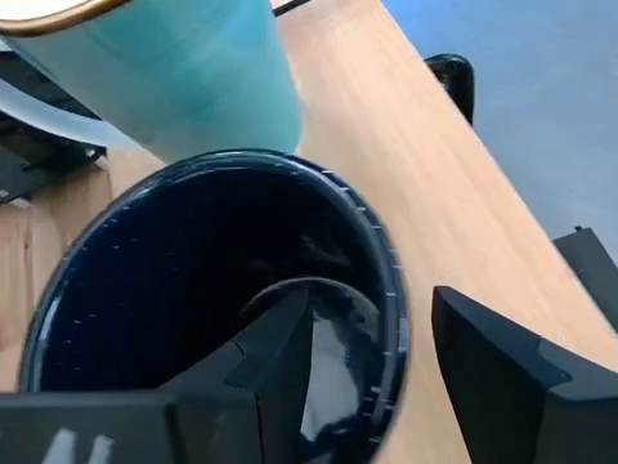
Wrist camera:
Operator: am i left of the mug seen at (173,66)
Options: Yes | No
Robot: No
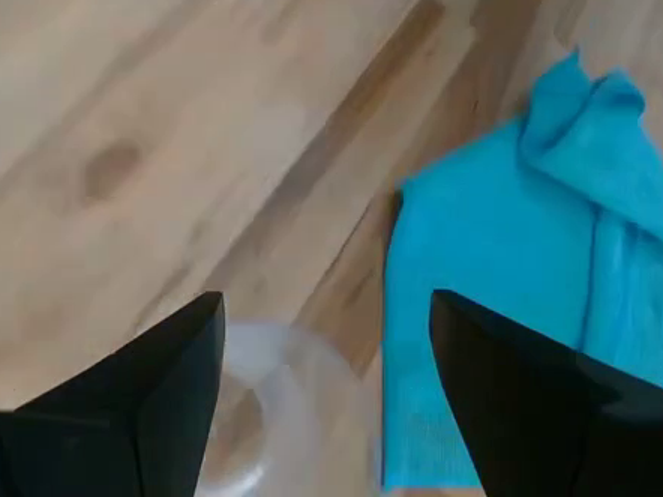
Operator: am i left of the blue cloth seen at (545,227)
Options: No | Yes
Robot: Yes
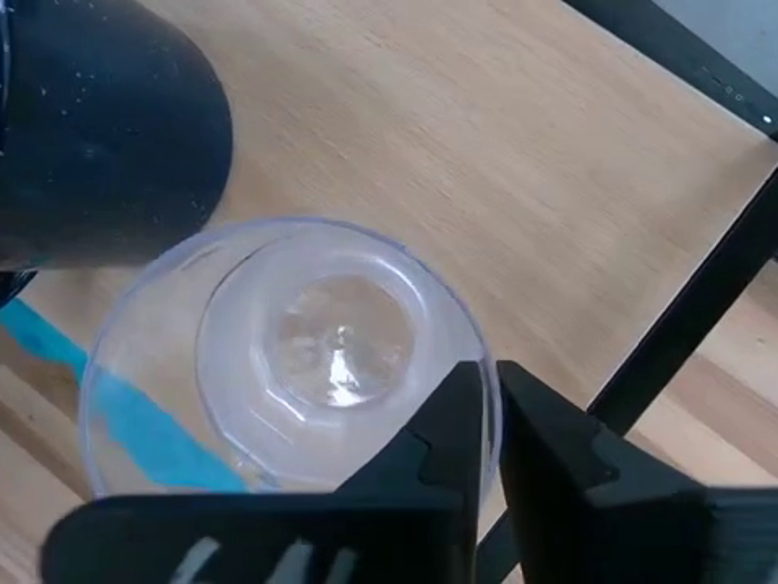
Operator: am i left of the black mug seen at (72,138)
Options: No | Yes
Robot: No
